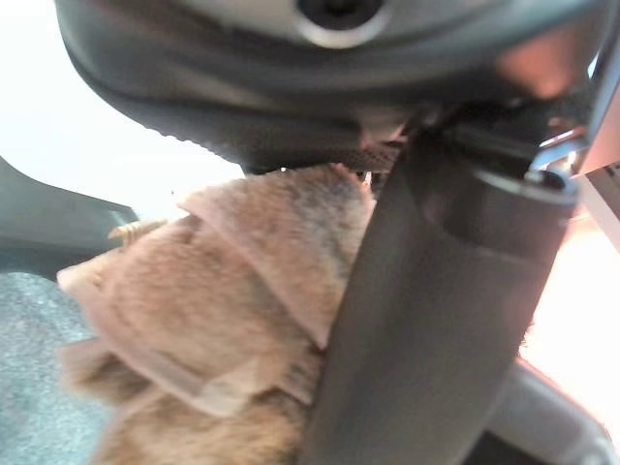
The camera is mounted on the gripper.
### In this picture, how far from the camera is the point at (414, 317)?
About 6.1 centimetres from the camera.

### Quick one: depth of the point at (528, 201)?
Its depth is about 5.5 centimetres.

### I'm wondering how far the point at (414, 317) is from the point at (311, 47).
Somewhere around 5.2 centimetres.

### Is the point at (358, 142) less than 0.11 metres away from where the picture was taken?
Yes

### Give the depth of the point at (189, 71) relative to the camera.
I'd estimate 5.0 centimetres.

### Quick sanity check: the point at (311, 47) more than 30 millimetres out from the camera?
Yes

